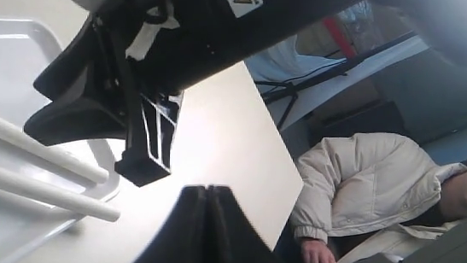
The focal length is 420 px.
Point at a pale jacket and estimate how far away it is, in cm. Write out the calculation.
Position in the image: (370, 183)
Endpoints: (377, 133), (379, 230)
Span in the image = sqrt((379 - 377)^2 + (230 - 133)^2) = 97 px
Real span: about 28.8 cm
Distance = focal length * real span / span in the image = 420 * 28.8 / 97 = 124.7 cm
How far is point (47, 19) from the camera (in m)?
0.448
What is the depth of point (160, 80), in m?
0.235
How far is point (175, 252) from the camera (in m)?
0.081
